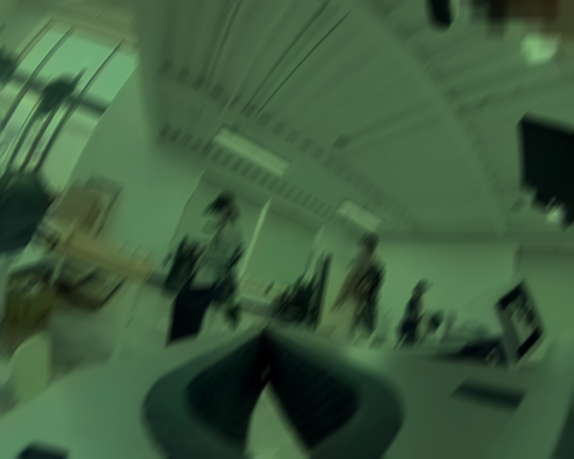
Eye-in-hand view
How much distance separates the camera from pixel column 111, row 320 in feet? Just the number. 5.6
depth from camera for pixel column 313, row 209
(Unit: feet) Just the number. 18.5
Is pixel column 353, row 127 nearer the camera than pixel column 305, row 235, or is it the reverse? pixel column 353, row 127
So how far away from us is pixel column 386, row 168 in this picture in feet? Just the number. 9.8
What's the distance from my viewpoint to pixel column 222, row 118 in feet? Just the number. 8.8
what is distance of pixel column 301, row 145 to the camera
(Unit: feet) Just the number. 10.0
